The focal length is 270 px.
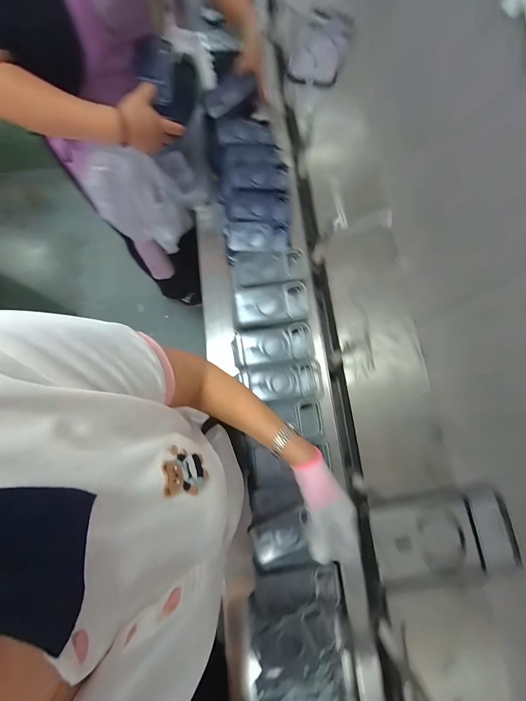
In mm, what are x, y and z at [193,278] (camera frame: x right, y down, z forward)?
(-360, -372, 1369)

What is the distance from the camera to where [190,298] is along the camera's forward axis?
145.0 cm

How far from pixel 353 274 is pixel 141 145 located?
0.588 metres

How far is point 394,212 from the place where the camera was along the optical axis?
2.105 feet

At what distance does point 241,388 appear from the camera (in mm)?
385

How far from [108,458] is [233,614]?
90.9cm

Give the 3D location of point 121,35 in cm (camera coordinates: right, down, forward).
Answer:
(-29.6, -66.0, 55.6)

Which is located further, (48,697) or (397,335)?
(397,335)

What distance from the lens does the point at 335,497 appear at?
35.7cm

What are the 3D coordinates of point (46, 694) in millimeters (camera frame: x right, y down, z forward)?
(-107, 169, 130)

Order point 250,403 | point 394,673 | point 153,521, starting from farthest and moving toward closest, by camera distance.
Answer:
point 394,673 → point 250,403 → point 153,521

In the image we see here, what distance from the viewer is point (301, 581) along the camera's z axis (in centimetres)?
51.7

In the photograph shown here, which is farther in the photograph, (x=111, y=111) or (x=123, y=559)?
(x=111, y=111)

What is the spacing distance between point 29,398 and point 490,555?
1.453ft

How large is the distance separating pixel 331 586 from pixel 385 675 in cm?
28.3

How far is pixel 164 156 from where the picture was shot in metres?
0.666

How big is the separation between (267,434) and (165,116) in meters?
0.709

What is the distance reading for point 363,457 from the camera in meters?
0.649

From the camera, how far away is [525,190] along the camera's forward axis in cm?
53.4

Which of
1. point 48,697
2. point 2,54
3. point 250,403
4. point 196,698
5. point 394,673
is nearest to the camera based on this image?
point 48,697

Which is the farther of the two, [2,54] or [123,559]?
[2,54]

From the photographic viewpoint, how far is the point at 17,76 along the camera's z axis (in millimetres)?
467

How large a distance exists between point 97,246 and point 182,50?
1206mm
